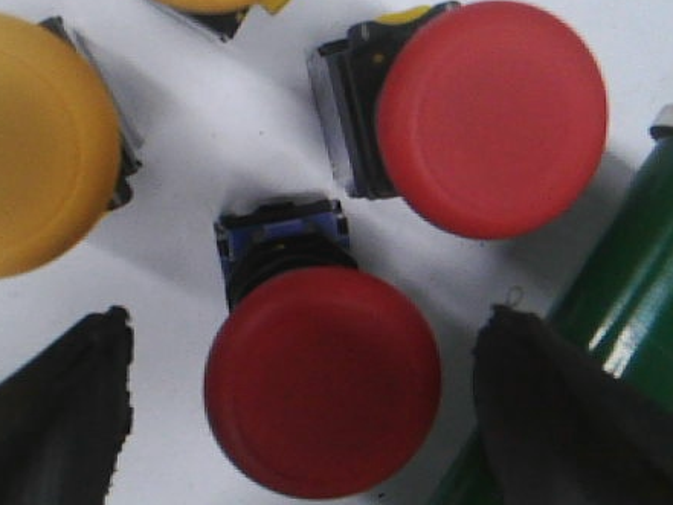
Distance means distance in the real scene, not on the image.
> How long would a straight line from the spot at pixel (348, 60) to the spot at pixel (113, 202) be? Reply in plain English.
5.4 cm
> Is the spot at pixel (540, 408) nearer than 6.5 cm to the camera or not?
nope
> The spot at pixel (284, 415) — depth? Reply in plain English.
I'd estimate 12.0 cm.
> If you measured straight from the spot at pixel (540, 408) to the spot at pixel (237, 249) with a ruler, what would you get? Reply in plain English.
About 8.3 cm, straight-line.
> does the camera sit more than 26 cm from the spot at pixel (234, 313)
nope
